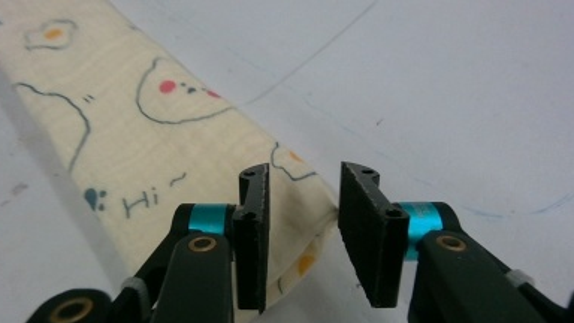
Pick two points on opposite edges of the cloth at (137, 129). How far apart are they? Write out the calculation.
True size: about 7.3 cm
Edges: (83, 196), (186, 69)
Size in the image = sqrt((186 - 83)^2 + (196 - 69)^2) = 164 px
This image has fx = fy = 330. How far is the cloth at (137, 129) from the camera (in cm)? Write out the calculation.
Depth = focal length * true size / size in the image = 330 * 7.3 / 164 = 14.7 cm
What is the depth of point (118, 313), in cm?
5.7
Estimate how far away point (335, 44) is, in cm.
17.8
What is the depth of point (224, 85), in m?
0.177
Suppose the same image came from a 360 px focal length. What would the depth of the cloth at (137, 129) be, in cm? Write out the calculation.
Depth = focal length * true size / size in the image = 360 * 7.3 / 164 = 16.0 cm
